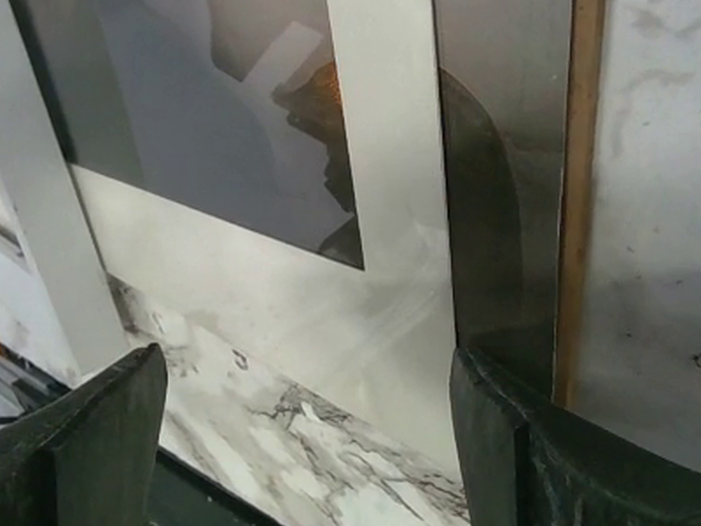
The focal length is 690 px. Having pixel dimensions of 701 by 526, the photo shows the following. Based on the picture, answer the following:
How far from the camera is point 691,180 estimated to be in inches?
3.98

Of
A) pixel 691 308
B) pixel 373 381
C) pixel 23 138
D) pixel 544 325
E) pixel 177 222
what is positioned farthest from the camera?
pixel 23 138

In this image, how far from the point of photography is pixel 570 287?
12.4 centimetres

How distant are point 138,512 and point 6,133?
0.188 m

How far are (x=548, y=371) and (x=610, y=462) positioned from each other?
5.4 cm

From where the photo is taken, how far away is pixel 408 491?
0.652ft

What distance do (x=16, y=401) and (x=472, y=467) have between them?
59.2 centimetres

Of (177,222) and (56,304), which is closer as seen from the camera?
(177,222)

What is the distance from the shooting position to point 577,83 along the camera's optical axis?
0.346ft

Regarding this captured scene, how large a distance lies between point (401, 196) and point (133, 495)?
0.078 metres

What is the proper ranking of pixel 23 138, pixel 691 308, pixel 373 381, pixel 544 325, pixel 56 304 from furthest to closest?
pixel 56 304, pixel 23 138, pixel 373 381, pixel 544 325, pixel 691 308

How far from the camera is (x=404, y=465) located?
7.63 inches

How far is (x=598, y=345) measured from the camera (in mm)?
126

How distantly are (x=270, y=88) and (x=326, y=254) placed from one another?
0.043 meters

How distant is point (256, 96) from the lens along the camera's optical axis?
164 millimetres

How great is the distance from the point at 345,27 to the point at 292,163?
41 mm

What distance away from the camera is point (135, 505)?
125mm

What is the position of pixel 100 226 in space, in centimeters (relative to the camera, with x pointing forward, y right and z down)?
(27.8, -10.3, -1.5)

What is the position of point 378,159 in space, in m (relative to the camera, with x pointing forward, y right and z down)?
(0.144, 0.006, -0.021)

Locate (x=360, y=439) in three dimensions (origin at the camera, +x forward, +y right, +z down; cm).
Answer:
(20.6, 0.3, 5.3)

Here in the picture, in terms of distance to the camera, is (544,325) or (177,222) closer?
(544,325)

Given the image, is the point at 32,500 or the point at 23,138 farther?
the point at 23,138

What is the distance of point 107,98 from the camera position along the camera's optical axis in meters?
0.222
